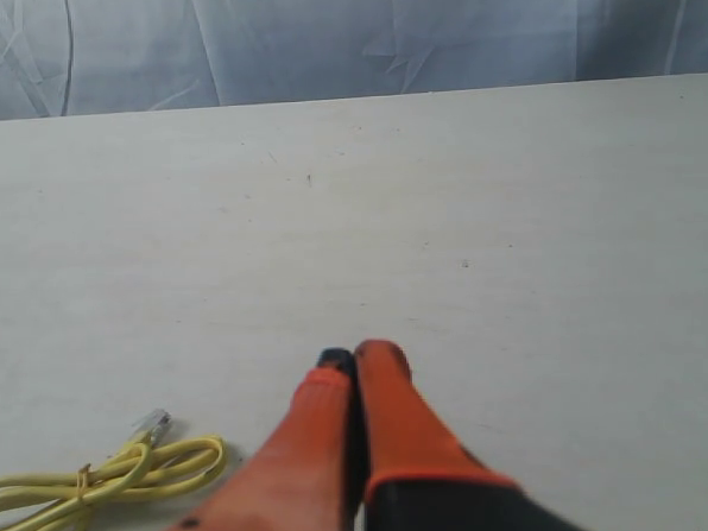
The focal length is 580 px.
Operator: Can you tell me which is farther away, the spot at pixel (298, 128) or the bow at (103, 479)? Reply in plain English.
Robot: Of the spot at pixel (298, 128) and the bow at (103, 479), the more remote from the camera is the spot at pixel (298, 128).
Operator: Can you tell me which is farther away, the spot at pixel (593, 102) or the spot at pixel (434, 469)? Reply in plain English.
Robot: Of the spot at pixel (593, 102) and the spot at pixel (434, 469), the more remote from the camera is the spot at pixel (593, 102).
Operator: Can you tell me which is farther away, the spot at pixel (188, 416) or the spot at pixel (590, 498)? Reply in plain English.
Robot: Of the spot at pixel (188, 416) and the spot at pixel (590, 498), the more remote from the camera is the spot at pixel (188, 416).
Operator: The spot at pixel (425, 324) is how far from the camera (inches)? Reply in plain English.
Robot: From the lens, the spot at pixel (425, 324) is about 14.7 inches away.
Operator: What depth would a depth sensor at the camera report for the spot at pixel (247, 349) (inches)? Reply in plain English.
Robot: The range from the camera to the spot at pixel (247, 349) is 14.5 inches.
Operator: Tell me how far it is between the bow at (103, 479) and the spot at pixel (298, 128). Report lengths in inches. Reply in plain English.
Robot: In the real scene, the bow at (103, 479) and the spot at pixel (298, 128) are separated by 16.4 inches, point to point.
